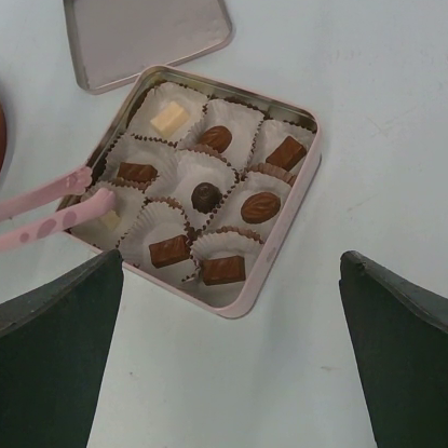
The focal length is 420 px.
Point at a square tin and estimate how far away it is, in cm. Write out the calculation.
Pixel: (284, 228)
Endpoints: (141, 274), (235, 87)
Size in the image = √((235 - 141)² + (274 - 87)²) = 209 px
True size ≈ 18.8 cm
Distance from the camera = focal length · true size / size in the image = 420 · 18.8 / 209 = 37.8 cm
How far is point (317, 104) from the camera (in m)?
0.412
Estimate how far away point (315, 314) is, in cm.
34.4
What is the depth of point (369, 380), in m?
0.117
